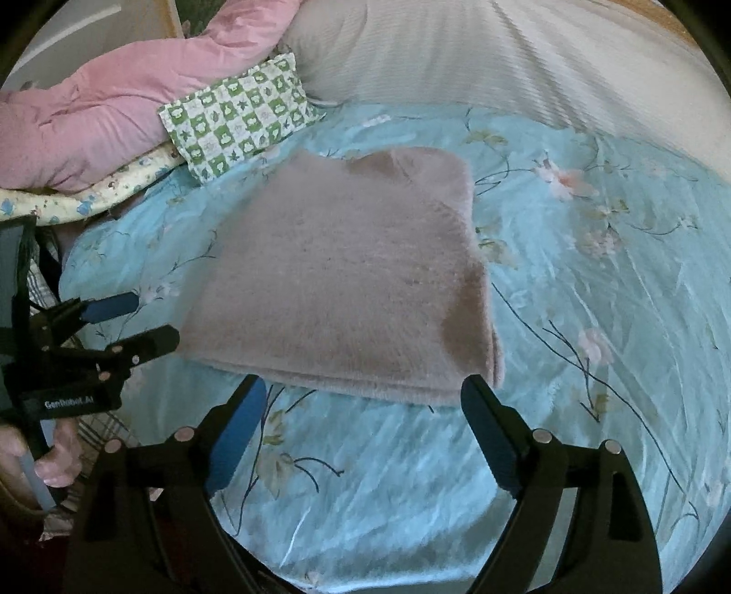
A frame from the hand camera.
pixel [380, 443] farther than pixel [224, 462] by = 8.3 centimeters.
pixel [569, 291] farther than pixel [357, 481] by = 5.6 centimeters.
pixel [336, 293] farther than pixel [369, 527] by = 6.8 centimeters.
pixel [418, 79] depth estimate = 46.5 centimeters.
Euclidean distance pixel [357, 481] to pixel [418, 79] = 69.2 centimeters.
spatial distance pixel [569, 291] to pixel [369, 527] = 23.3 centimeters.
